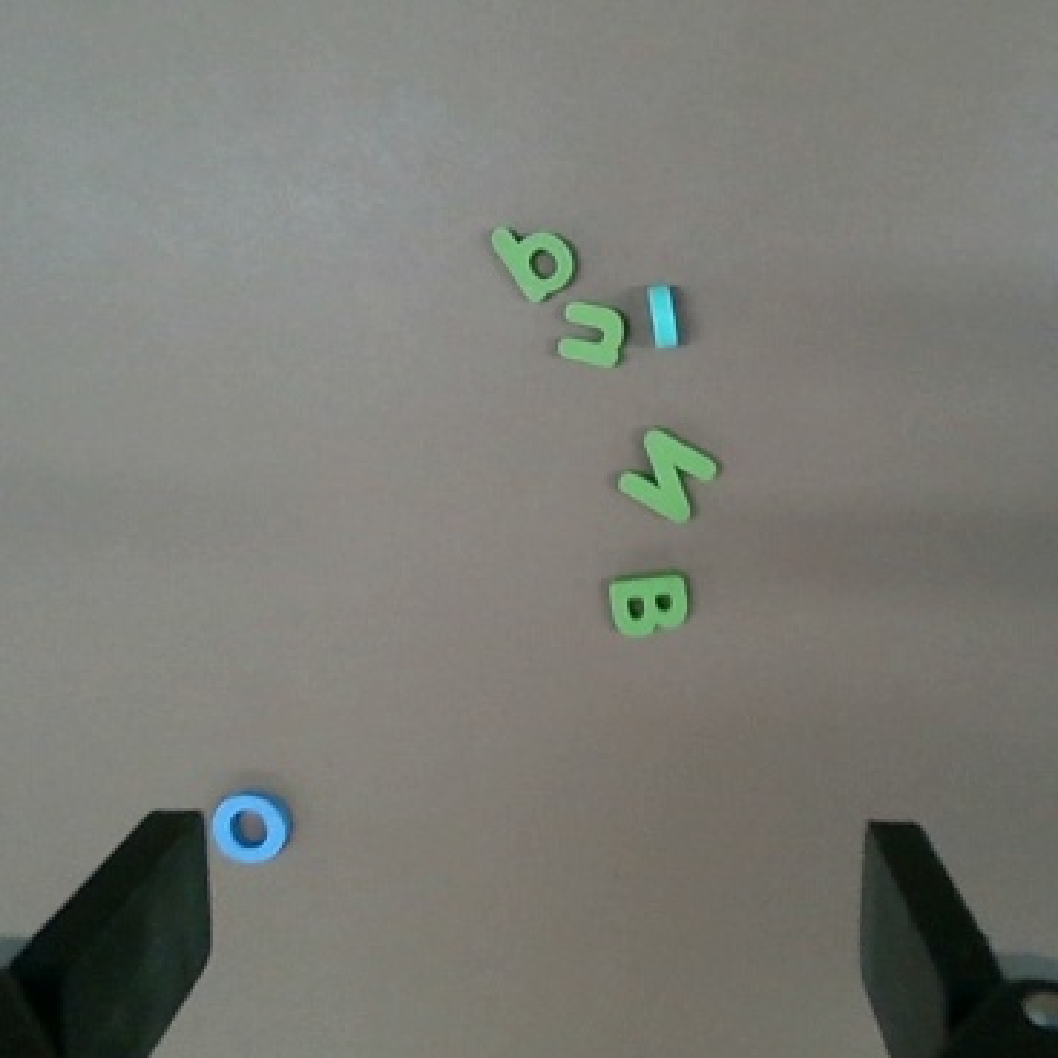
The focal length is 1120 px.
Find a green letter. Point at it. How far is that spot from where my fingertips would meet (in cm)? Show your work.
Where the fingertips would meet: pixel (537, 873), depth ≈ 16.4 cm
Green letter: pixel (671, 455), depth ≈ 45.0 cm
Ahead = object depth - fingertip depth = 45.0 - 16.4 = 28.6 cm
Right of the fingertips ≈ 3.6 cm
Down from the fingertips ≈ -6.1 cm
Distance = sqrt(ahead^2 + right^2 + down^2) = sqrt(28.6^2 + 3.6^2 + (-6.1)^2) = 29.5 cm
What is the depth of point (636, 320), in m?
0.448
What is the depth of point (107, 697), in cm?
48.8
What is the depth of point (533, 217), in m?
0.442
